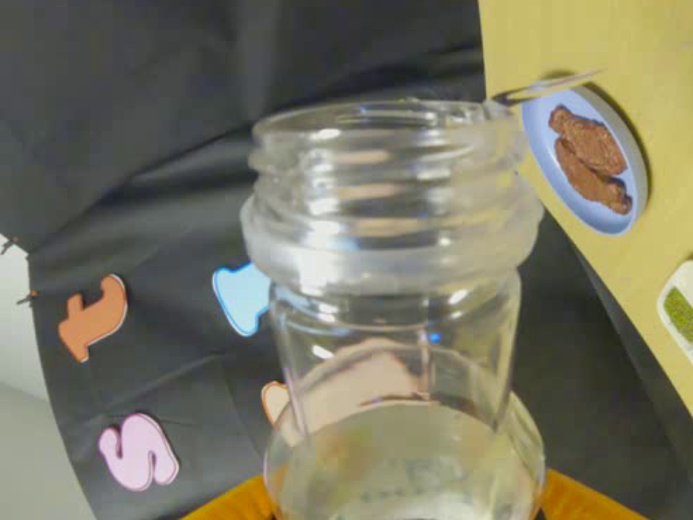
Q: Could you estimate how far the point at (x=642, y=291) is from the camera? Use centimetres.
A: 45.1
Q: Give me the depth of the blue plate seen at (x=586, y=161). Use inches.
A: 16.7
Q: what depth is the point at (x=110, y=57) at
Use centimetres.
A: 85.2
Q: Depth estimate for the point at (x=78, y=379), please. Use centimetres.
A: 102.2
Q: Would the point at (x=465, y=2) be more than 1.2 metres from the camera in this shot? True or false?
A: False
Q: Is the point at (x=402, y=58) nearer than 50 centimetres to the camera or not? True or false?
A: False
